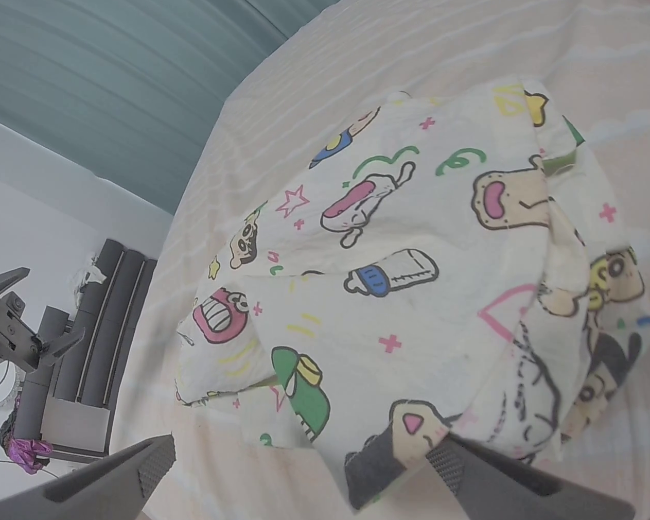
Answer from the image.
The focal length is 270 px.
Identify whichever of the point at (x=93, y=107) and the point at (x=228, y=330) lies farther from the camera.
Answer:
The point at (x=93, y=107)
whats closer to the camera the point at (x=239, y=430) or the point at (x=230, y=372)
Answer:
The point at (x=230, y=372)
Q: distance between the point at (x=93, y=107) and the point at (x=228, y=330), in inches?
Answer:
82.7 in
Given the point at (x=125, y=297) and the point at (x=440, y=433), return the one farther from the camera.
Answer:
The point at (x=125, y=297)
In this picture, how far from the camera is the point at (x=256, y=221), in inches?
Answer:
7.5 in
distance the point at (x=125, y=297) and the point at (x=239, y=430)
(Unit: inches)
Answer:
78.3 in
